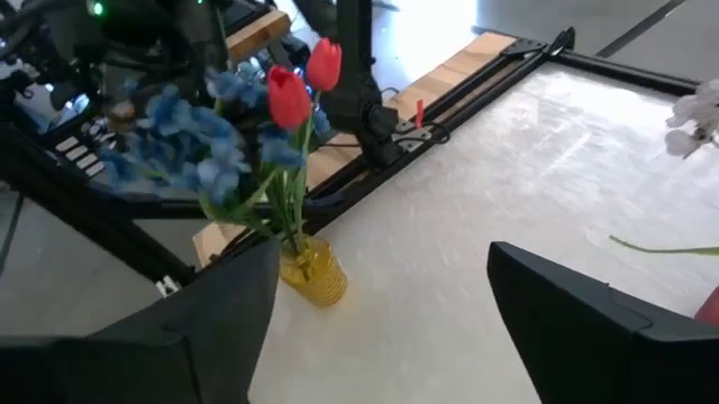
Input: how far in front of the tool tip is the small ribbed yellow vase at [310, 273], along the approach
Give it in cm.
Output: 27.8 centimeters.
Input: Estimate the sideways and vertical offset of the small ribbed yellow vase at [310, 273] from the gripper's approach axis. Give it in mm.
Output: 67 millimeters to the left, 179 millimeters down.
